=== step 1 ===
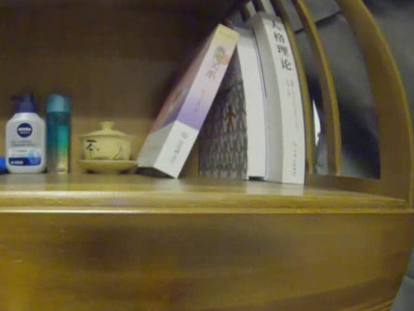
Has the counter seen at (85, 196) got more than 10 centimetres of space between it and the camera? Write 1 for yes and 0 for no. 1
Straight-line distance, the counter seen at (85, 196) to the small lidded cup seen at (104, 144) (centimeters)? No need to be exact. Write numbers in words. Twenty-eight centimetres.
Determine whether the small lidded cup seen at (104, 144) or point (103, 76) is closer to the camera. The small lidded cup seen at (104, 144).
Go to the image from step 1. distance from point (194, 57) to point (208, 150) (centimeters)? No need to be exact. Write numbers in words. Seventeen centimetres.
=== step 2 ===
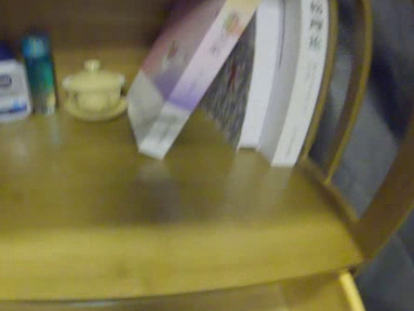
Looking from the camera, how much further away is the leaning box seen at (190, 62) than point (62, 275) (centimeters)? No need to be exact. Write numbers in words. Eleven centimetres.
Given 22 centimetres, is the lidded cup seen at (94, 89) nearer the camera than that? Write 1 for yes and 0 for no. 0
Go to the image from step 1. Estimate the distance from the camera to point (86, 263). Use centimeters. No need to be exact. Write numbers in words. Eleven centimetres.
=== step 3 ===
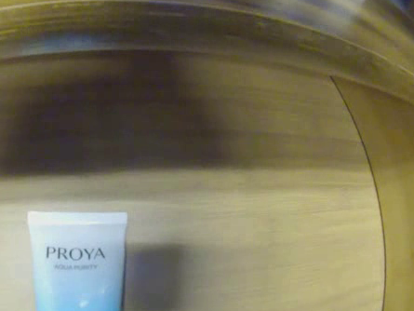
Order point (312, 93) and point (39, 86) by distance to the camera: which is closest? Point (39, 86).
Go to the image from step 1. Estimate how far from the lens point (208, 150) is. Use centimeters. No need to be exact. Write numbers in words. Forty-nine centimetres.
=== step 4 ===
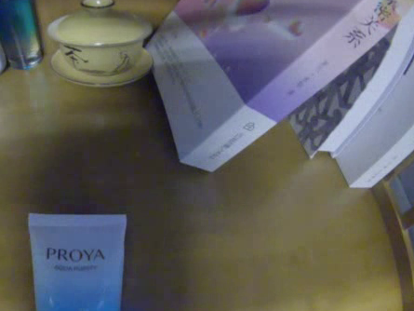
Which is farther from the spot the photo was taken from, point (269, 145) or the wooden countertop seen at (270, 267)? Point (269, 145).
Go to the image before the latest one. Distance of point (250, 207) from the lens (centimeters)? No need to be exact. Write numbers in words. Seventeen centimetres.
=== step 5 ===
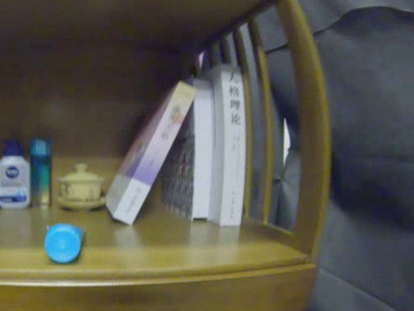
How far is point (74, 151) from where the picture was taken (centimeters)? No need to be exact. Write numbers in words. Fifty-two centimetres.
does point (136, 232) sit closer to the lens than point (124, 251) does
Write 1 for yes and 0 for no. 0
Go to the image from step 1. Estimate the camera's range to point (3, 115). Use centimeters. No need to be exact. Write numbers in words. Forty centimetres.
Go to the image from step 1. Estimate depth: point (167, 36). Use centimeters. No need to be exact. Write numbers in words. Fifty-three centimetres.
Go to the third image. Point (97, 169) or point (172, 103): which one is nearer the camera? Point (97, 169).
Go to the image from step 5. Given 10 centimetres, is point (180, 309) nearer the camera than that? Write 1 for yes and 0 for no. 0
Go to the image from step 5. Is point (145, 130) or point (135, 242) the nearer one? Point (135, 242).
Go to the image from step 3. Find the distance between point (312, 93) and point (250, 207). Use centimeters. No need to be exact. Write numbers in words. Fourteen centimetres.
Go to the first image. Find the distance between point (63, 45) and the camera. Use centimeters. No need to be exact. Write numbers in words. Forty-five centimetres.
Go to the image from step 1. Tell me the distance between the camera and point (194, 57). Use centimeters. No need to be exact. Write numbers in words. Forty-four centimetres.
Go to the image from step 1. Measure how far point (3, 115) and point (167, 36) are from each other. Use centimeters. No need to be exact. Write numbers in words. Thirty-four centimetres.
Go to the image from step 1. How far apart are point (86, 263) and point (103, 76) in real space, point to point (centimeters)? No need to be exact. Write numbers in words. Forty-three centimetres.
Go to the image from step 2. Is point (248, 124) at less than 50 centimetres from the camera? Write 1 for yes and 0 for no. 1
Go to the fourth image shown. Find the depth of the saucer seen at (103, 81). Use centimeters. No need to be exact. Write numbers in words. Twenty-three centimetres.
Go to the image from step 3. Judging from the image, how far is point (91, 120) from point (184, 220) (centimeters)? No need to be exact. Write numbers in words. Eight centimetres.
